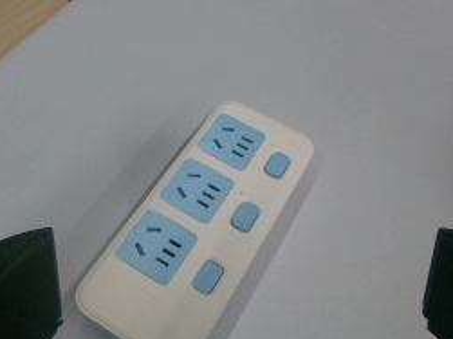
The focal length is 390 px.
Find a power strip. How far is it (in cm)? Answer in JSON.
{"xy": [159, 284], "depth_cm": 20.7}
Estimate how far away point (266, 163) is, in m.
0.244
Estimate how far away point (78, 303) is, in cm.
20.1
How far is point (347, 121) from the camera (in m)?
0.301
